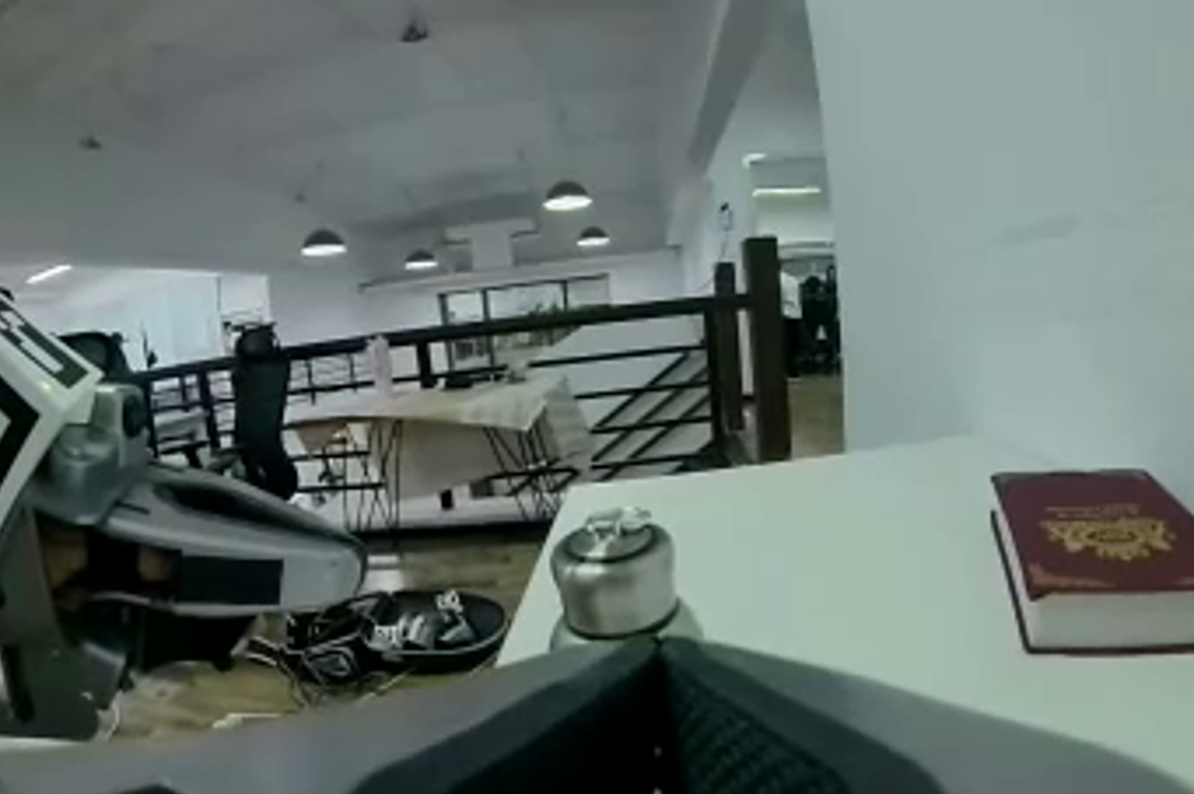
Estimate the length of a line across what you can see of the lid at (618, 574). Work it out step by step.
Actual span ≈ 4.9 cm
Edges: (555, 579), (674, 571)
Apparent span = √((674 − 555)² + (579 − 571)²) = 119 px
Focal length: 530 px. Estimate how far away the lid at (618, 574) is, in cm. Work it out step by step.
Distance from the camera = focal length × actual span / apparent span = 530 × 4.9 / 119 = 21.8 cm
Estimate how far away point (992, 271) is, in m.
0.663
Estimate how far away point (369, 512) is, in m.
2.534
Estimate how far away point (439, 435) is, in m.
2.124
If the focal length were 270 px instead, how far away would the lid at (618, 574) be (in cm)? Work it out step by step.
Distance from the camera = focal length × actual span / apparent span = 270 × 4.9 / 119 = 11.1 cm
